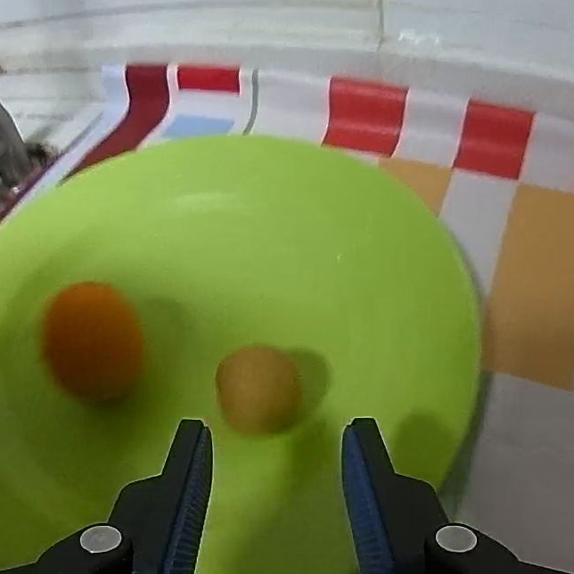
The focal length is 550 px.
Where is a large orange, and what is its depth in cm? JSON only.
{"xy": [92, 344], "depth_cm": 16.5}
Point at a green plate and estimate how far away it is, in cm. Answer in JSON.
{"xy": [231, 243], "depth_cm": 22.8}
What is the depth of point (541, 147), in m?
0.24
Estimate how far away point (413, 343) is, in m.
0.17
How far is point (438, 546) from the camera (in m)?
0.07
